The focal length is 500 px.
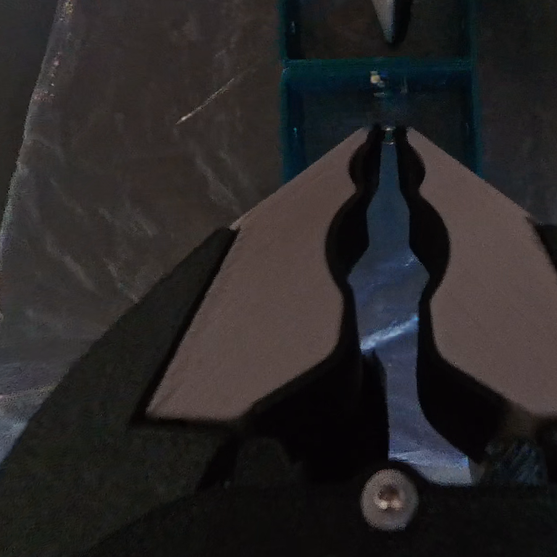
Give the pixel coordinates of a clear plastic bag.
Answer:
[163,98]

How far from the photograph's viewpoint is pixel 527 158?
14.5 cm

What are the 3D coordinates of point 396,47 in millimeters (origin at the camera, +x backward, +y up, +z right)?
(-148, 76, 38)

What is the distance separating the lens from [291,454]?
8.0cm

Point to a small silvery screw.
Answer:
[389,131]

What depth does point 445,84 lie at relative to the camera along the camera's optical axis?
142 millimetres

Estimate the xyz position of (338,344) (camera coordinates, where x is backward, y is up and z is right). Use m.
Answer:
(-0.075, -0.009, 0.010)

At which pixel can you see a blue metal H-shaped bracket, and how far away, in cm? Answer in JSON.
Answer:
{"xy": [419, 79], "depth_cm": 13.6}

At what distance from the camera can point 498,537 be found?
0.168 feet

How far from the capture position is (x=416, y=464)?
0.166 meters

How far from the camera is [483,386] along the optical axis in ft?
0.218

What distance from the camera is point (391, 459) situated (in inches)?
6.22

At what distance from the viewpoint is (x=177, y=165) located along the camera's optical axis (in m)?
0.169
